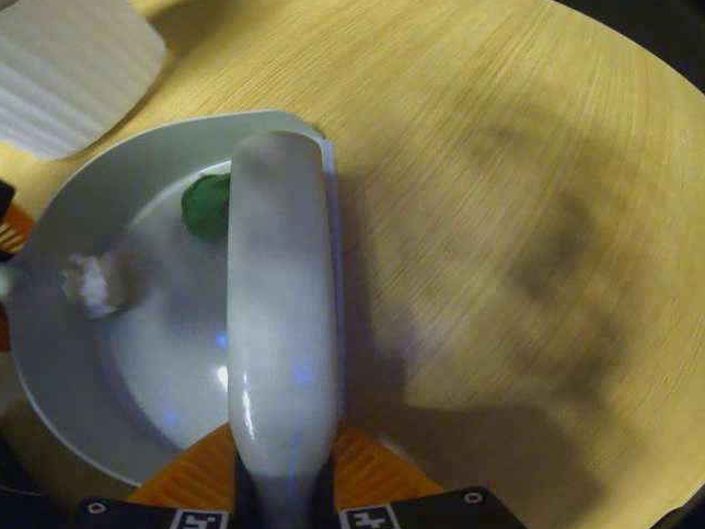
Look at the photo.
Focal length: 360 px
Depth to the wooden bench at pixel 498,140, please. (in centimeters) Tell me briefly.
The range from the camera to the wooden bench at pixel 498,140 is 19.1 centimeters.
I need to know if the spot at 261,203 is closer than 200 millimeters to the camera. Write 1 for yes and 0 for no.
1
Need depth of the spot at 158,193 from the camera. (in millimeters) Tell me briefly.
The spot at 158,193 appears at a camera distance of 196 millimeters.
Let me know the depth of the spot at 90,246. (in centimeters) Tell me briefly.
The z-distance from the camera to the spot at 90,246 is 17.7 centimeters.
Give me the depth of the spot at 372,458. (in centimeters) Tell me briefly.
The camera sees the spot at 372,458 at a depth of 10.4 centimeters.
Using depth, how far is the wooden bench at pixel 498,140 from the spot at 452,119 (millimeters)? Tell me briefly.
The distance from the wooden bench at pixel 498,140 to the spot at 452,119 is 32 millimeters.
